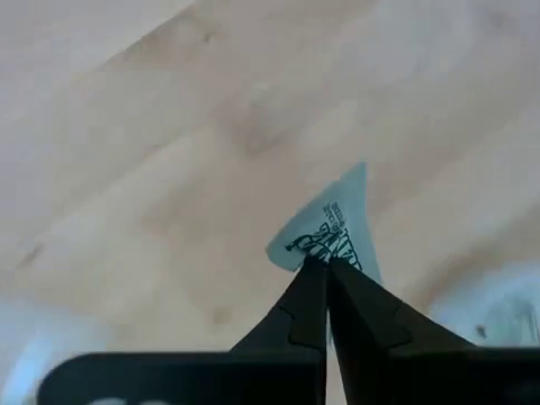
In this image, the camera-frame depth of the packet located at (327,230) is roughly 11.0 centimeters.
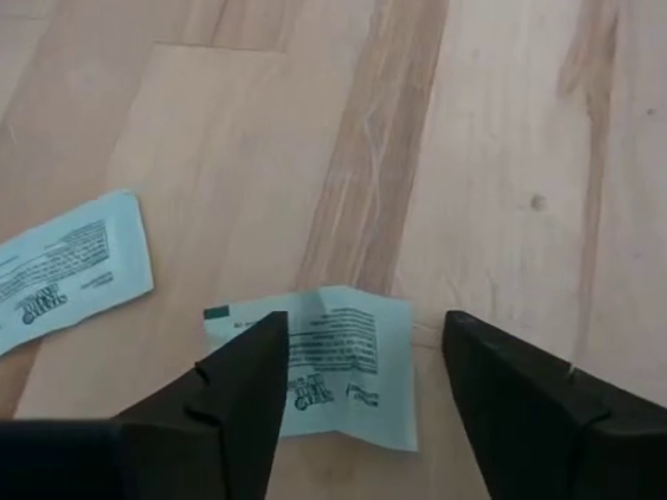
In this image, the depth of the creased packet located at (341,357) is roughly 11.2 centimeters.
